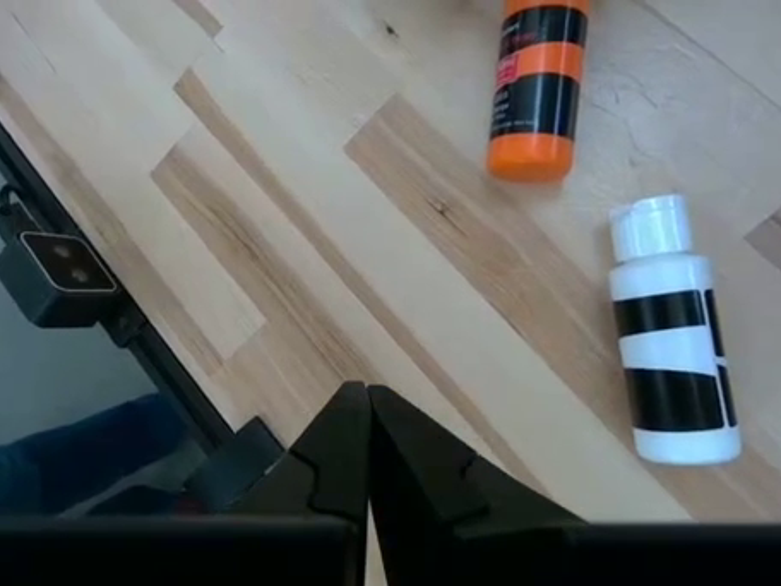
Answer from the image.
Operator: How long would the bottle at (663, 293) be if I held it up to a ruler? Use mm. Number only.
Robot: 98
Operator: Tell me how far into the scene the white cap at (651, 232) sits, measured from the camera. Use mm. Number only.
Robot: 205
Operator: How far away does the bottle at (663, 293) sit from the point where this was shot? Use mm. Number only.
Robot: 201
